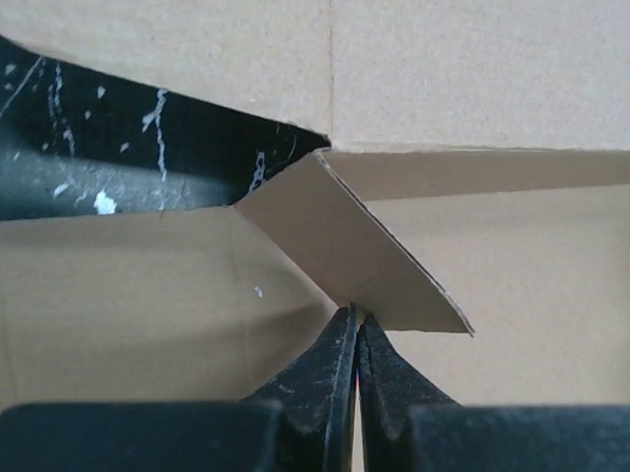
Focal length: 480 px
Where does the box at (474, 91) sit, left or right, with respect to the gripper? Right.
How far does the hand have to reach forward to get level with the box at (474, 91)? 3.3cm.
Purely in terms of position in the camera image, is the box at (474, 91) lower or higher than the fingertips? Higher.
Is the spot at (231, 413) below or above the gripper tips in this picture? Below.
